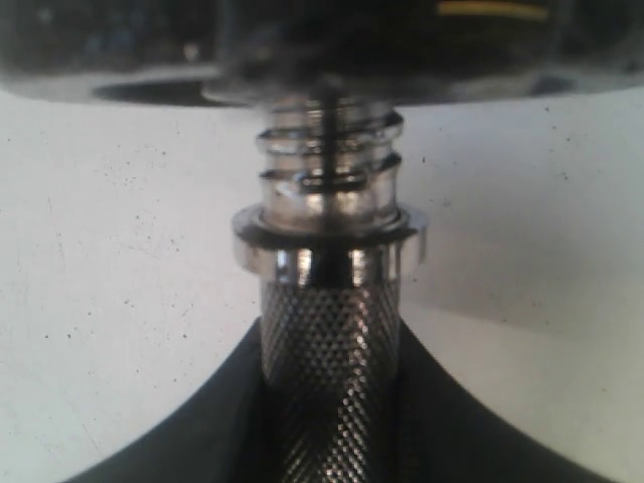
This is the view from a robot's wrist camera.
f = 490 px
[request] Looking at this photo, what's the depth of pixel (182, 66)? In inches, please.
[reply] 2.4 inches
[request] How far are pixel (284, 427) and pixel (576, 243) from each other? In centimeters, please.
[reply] 10.1 centimeters
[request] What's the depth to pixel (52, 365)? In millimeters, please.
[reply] 197 millimeters
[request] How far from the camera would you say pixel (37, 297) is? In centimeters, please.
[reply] 19.6 centimeters
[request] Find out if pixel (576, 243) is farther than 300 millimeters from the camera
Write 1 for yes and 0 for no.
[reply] 0
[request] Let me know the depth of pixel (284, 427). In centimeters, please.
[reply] 8.4 centimeters
